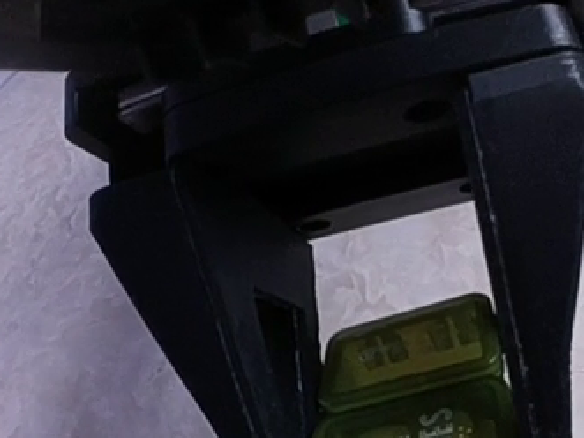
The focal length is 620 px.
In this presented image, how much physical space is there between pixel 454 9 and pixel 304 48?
0.084ft

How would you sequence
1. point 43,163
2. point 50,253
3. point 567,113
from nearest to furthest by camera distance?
point 567,113
point 50,253
point 43,163

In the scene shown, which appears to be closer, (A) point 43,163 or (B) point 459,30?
(B) point 459,30

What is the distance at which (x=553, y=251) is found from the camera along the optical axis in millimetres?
85

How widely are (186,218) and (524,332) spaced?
0.06 metres

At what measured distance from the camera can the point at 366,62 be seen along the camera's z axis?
0.09 meters

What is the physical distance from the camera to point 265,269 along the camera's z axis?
123 millimetres

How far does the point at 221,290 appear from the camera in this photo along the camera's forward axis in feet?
0.34

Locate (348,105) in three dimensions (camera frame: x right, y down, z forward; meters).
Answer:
(0.008, -0.017, 0.095)

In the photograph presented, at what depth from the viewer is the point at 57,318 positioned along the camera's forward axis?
362 mm

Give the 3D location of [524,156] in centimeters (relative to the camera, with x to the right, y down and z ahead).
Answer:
(3.3, -0.9, 8.4)

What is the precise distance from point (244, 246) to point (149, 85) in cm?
3.5

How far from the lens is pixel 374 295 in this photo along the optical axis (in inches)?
12.83

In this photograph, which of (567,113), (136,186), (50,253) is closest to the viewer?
(567,113)

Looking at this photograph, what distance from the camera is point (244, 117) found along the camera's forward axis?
3.90 inches

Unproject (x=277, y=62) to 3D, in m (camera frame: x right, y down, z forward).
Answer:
(-0.003, -0.025, 0.099)

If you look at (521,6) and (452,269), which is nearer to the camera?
(521,6)

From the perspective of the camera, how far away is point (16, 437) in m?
0.30

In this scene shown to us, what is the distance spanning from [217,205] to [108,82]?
1.29 inches

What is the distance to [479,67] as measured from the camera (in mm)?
88

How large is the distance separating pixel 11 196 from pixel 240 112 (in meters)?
0.45

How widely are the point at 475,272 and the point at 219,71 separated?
0.26 m

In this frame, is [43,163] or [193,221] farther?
[43,163]
